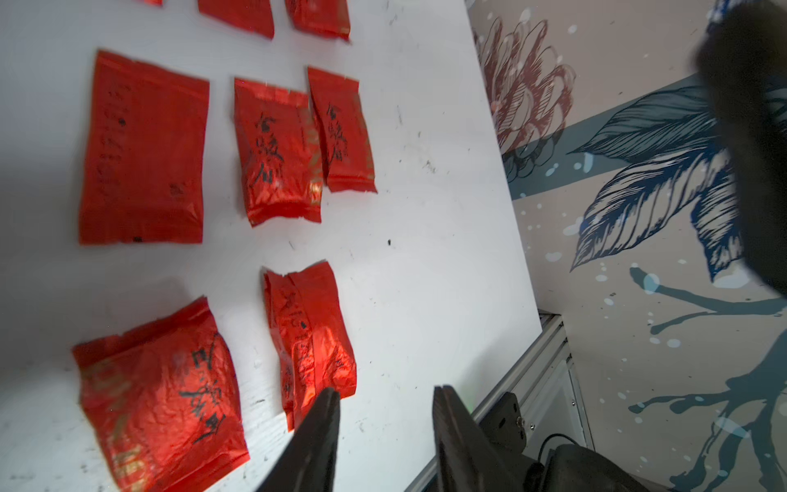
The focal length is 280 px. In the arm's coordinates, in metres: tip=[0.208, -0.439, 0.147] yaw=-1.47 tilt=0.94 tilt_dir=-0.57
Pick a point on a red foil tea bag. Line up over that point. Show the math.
Red foil tea bag: pixel (274, 120)
Where the gripper would land: (265, 349)
Gap right in the image ≈ -0.015 m (as if seen from straight overhead; perspective puts the point's pixel right of the landing spot)
Gap up in the image ≈ 0.151 m
Image right, in the arm's axes = (cos(yaw), sin(yaw)) = (cos(-1.47), sin(-1.47)) = (0.101, -0.995)
Image up, in the arm's axes = (-sin(yaw), cos(yaw)) = (0.995, 0.101)
Move = gap right × image right + gap up × image up = -0.015 × (0.101, -0.995) + 0.151 × (0.995, 0.101) = (0.149, 0.030) m
New position = tip + move = (0.208, -0.439) + (0.149, 0.030) = (0.357, -0.409) m
Length of the move = √(0.149² + 0.030²) = 0.152 m
Lined up before the move (within 0.02 m)? 0.152 ≥ 0.02, so no
